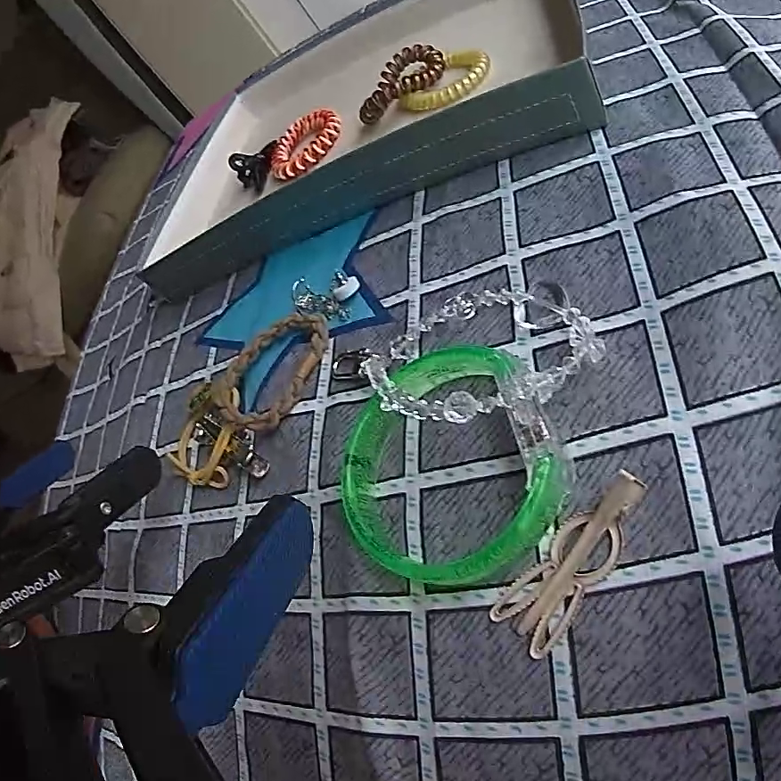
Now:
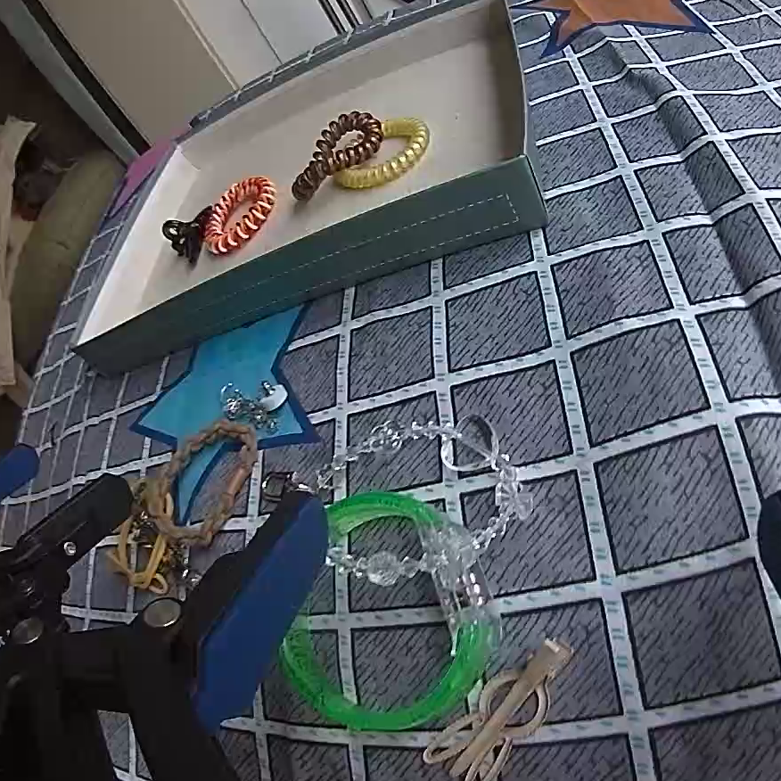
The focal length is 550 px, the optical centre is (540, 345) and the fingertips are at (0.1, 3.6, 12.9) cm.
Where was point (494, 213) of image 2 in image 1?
[557, 111]
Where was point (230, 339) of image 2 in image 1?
[299, 248]
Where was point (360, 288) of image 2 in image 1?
[430, 190]
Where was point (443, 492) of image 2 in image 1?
[516, 350]
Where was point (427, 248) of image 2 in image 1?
[494, 148]
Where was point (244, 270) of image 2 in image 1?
[314, 180]
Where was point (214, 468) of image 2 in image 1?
[283, 359]
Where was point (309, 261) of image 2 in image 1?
[380, 165]
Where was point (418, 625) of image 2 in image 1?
[490, 477]
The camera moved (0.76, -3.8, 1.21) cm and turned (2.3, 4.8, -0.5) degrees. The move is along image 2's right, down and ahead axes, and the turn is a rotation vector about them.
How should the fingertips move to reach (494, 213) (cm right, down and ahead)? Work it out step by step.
In image 1: (557, 111)
Lens distortion: too large to triangulate
Estimated depth ≈ 20.8 cm
Right of the camera = (x - centre x) · depth / focal length = (494 - 540) · 20.8 / 550 = -1.7 cm
Down from the camera = (y - centre y) · depth / focal length = (213 - 345) · 20.8 / 550 = -5.0 cm
Offset = (right, down, depth) - fingertips = (-1.7, -5.0, 20.8) - (0.1, 3.6, 12.9) = (-1.8, -8.6, 7.9) cm
Would closing now pinch that exact spot? no
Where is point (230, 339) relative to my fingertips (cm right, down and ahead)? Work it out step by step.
In image 1: (299, 248)
Lens distortion: too large to triangulate
Estimated depth ≈ 24.3 cm
Right of the camera ≈ -15.4 cm
Down from the camera ≈ -0.3 cm
Offset = (right, down, depth) - fingertips = (-15.4, -0.3, 24.3) - (0.1, 3.6, 12.9) = (-15.5, -3.9, 11.4) cm
Would closing now pinch that exact spot? no
